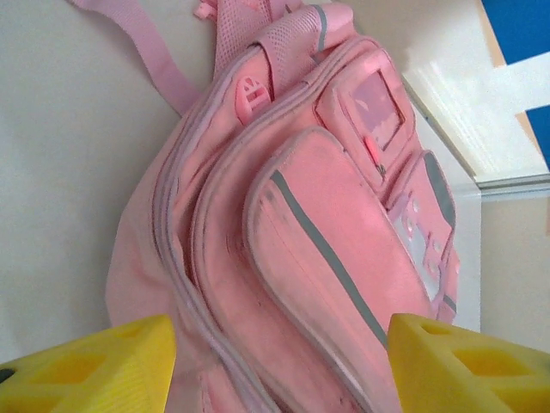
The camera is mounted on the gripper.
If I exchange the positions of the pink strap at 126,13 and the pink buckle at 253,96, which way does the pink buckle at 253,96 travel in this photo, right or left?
Left.
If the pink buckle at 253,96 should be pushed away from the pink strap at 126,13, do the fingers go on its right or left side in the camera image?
Left.
